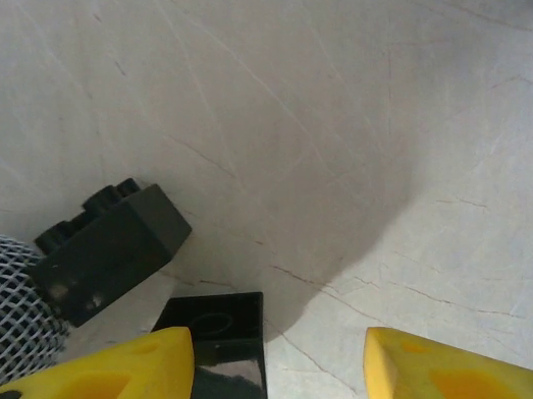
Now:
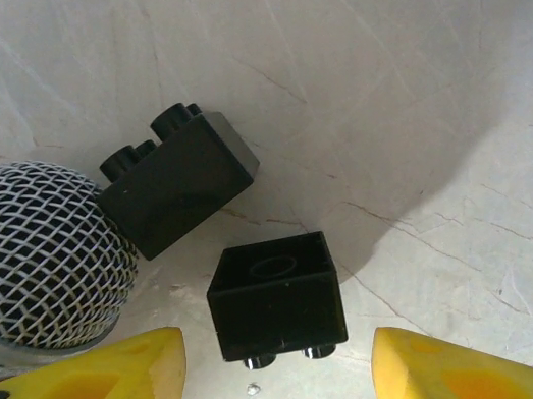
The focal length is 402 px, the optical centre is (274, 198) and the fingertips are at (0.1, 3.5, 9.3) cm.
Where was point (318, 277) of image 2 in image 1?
[245, 342]
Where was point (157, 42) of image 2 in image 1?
[99, 120]
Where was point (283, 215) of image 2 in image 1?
[215, 277]
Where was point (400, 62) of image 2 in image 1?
[319, 143]
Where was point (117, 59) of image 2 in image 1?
[62, 134]
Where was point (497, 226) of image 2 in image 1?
[411, 289]
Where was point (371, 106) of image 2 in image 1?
[294, 181]
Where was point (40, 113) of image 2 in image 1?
out of view
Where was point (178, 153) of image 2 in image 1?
[107, 232]
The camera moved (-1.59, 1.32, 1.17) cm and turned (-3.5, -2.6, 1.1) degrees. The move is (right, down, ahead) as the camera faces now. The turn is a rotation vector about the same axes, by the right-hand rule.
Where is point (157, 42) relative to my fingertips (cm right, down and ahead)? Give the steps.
In image 1: (99, 120)
Lens distortion: small
With the camera's turn undone = (99, 120) rotated by (3.5, 2.6, -1.1) degrees = (116, 99)
Shift in y = 99 - 42 = 57 px
Pixels from centre = 99 - 198 = -99 px
Depth = (focal length * move down - pixels from centre * move ahead) / shift = (402 * 1.32 - (-99) * 1.17) / 57 = (530.64 - (-115.83)) / 57 = 646.47 / 57 = 11.3 cm
Right of the camera = (x - centre x) * depth / focal length = (157 - 274) * 11.3 / 402 = -3.3 cm
Down from the camera = (y - centre y) * depth / focal length = (42 - 198) * 11.3 / 402 = -4.4 cm
From the fingertips = (right, down, depth) - fingertips = (-3.3, -4.4, 11.3) - (0.1, 3.5, 9.3) = (-3.4, -7.9, 2.0) cm
Between the fingers? no
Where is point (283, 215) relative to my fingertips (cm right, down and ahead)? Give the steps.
In image 1: (215, 277)
Lens distortion: small
With the camera's turn undone = (215, 277) rotated by (3.5, 2.6, -1.1) degrees = (235, 252)
Shift in x = 235 - 283 = -48 px
Pixels from centre = 235 - 274 = -39 px
Depth = (focal length * move right - pixels from centre * move ahead) / shift = (402 * (-1.59) - (-39) * 1.17) / (-48) = (-639.18 - (-45.63)) / (-48) = -593.55 / (-48) = 12.4 cm
Right of the camera = (x - centre x) * depth / focal length = (283 - 274) * 12.4 / 402 = 0.3 cm
Down from the camera = (y - centre y) * depth / focal length = (215 - 198) * 12.4 / 402 = 0.5 cm
From the fingertips = (right, down, depth) - fingertips = (0.3, 0.5, 12.4) - (0.1, 3.5, 9.3) = (0.2, -3.0, 3.1) cm
Between the fingers? no
